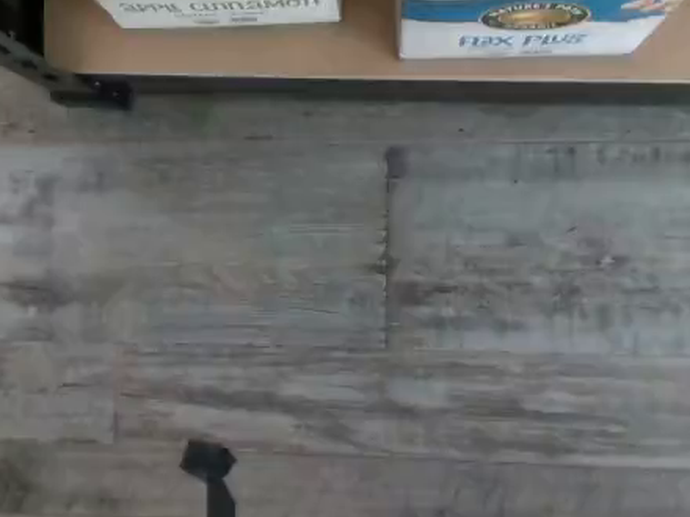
Between the point at 584,348 and the point at 571,41, the object deeper in the scene is the point at 584,348.
The distance from the camera to the point at 339,107 comes out to 61.7 centimetres.
The camera is separated from the point at 121,431 by 62.5 centimetres.
The photo places the point at 424,481 at a depth of 61.3 centimetres.
The point at 604,502 is at a depth of 60.6 centimetres.
The distance between the lens and the point at 306,481 is 61.7 centimetres.
